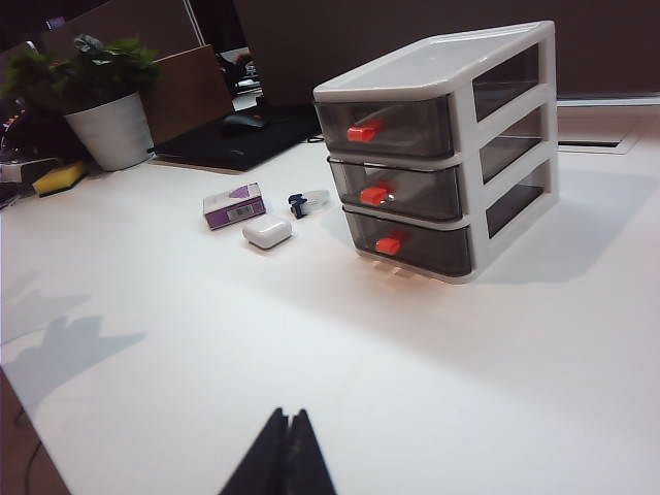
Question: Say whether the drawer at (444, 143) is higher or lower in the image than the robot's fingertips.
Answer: Higher

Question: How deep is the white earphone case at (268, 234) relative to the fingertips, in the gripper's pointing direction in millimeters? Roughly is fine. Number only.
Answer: 370

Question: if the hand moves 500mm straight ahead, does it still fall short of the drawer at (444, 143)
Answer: No

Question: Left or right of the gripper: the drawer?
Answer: right

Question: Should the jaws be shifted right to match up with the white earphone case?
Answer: No

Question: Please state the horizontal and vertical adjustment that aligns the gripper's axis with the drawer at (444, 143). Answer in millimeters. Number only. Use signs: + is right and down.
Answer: (77, 24)

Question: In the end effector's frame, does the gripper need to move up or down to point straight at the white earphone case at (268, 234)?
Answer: down

